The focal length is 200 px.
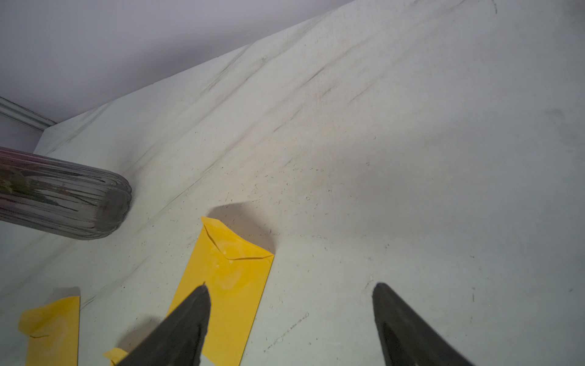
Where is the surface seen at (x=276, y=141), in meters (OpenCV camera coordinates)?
(-0.017, -0.047, 0.273)

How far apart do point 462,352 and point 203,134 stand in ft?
1.210

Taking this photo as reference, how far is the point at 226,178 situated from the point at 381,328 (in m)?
0.238

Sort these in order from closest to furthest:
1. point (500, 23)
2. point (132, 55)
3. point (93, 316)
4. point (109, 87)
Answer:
point (500, 23)
point (93, 316)
point (132, 55)
point (109, 87)

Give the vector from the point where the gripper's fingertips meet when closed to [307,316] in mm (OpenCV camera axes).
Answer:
(16, 68, 95)

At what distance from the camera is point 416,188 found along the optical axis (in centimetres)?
19.3

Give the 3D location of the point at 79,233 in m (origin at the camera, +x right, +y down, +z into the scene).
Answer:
(-0.304, 0.074, 0.297)

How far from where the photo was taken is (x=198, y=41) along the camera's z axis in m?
0.391

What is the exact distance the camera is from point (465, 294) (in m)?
0.157

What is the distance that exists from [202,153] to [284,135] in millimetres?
137

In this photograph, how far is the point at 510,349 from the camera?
139 mm

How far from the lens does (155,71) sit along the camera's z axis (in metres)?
0.455

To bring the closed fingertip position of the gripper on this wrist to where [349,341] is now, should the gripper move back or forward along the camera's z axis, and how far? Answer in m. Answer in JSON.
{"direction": "forward", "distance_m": 0.077}

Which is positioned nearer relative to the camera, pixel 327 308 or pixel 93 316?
pixel 327 308

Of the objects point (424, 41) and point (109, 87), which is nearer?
point (424, 41)

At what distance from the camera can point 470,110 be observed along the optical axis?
0.199 m

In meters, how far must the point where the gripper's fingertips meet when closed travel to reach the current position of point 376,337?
0.123

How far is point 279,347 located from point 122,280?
0.807 ft

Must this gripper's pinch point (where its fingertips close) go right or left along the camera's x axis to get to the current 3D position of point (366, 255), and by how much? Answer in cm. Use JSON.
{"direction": "right", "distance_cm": 7.1}

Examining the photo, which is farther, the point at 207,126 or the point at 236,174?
the point at 207,126

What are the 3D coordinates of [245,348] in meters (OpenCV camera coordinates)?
(-0.043, 0.154, 0.200)

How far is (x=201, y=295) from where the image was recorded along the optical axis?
90 mm

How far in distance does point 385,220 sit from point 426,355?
144 mm

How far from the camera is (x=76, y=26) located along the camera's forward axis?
1.230ft

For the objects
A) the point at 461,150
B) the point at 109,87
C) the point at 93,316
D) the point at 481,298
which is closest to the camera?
the point at 481,298

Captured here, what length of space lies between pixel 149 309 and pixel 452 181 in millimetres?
360

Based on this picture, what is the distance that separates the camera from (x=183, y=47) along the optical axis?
1.329 ft
